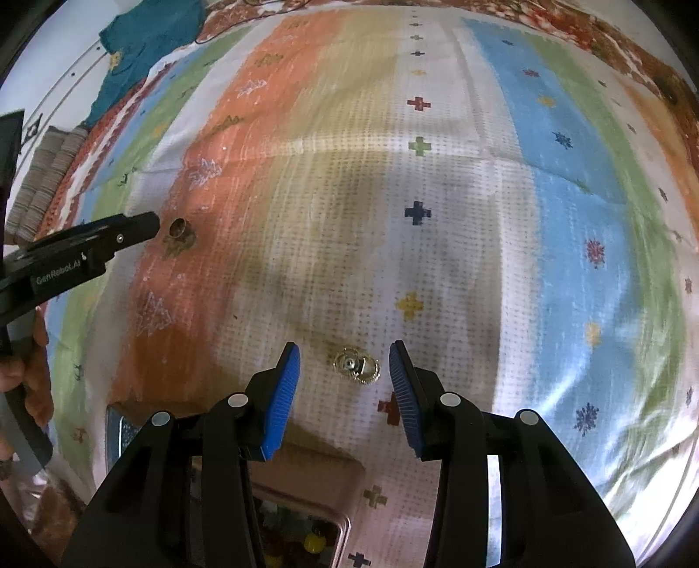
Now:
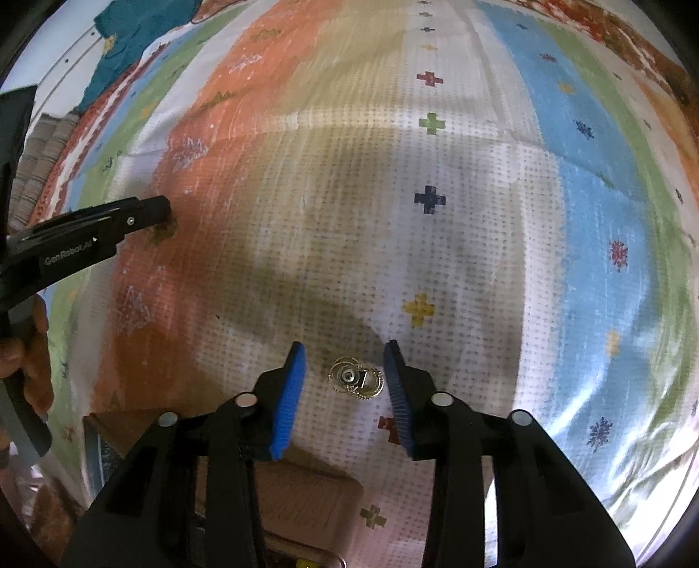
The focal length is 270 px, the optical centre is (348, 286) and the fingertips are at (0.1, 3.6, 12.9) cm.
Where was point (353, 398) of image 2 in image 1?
[355, 384]
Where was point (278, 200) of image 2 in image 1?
[288, 216]
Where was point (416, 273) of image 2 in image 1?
[407, 275]
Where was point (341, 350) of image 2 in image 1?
[344, 342]
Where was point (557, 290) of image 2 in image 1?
[534, 287]
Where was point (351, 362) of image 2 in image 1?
[352, 352]
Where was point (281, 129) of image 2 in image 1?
[288, 153]
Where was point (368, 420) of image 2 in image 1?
[369, 404]
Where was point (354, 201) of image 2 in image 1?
[354, 216]
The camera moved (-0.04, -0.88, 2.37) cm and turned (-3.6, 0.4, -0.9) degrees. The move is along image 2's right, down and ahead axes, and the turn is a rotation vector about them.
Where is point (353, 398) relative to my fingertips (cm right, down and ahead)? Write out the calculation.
In image 1: (355, 384)
Lens distortion: small
Corrected for the turn = (355, 384) rotated by (3.6, -0.4, 0.9) degrees = (352, 365)
Disparity in y = 365 - 398 = -33 px
Pixels from centre = 365 - 286 = 79 px
Depth = (focal length * move down - pixels from centre * move ahead) / disparity = (270 * (-0.88) - 79 * 2.37) / (-33) = (-237.6 - 187.23) / (-33) = -424.83 / (-33) = 12.9 cm
Right of the camera: about 0.2 cm
Down from the camera: about 5.7 cm
Offset = (right, down, depth) - fingertips = (0.2, 5.7, 12.9) - (0.1, 3.6, 12.9) = (0.1, 2.1, 0.0) cm
Would the fingertips close on that exact spot? no
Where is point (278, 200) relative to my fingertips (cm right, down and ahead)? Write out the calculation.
In image 1: (288, 216)
Lens distortion: small
Corrected for the turn = (288, 216) rotated by (3.6, -0.4, 0.9) degrees = (286, 196)
Disparity in x = 286 - 278 = 8 px, too small to triangulate
Depth: about 14.9 cm
Right of the camera: about -4.1 cm
Down from the camera: about -5.0 cm
Offset = (right, down, depth) - fingertips = (-4.1, -5.0, 14.9) - (0.1, 3.6, 12.9) = (-4.2, -8.6, 2.0) cm
Would the fingertips close on that exact spot? no
